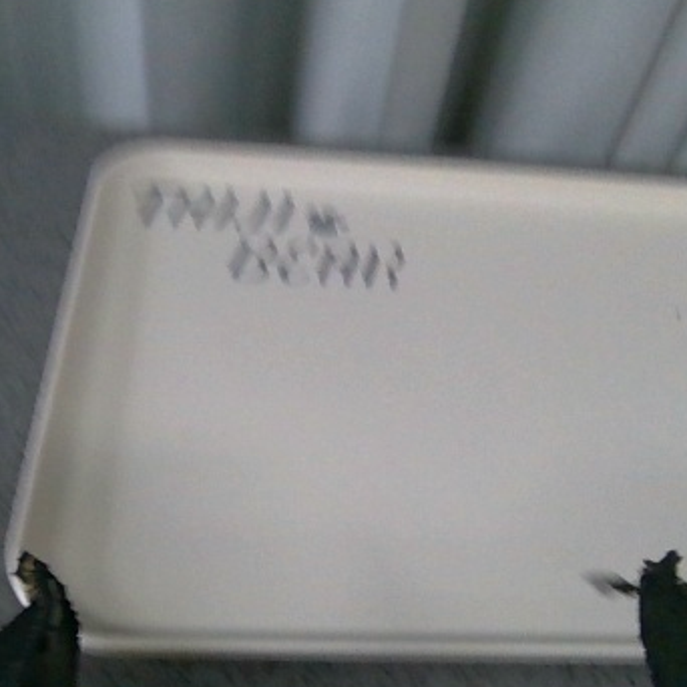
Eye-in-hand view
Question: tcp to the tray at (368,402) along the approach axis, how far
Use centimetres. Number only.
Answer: 20.4

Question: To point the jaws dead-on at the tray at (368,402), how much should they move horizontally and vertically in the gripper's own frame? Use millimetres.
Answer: 29 right, 78 down

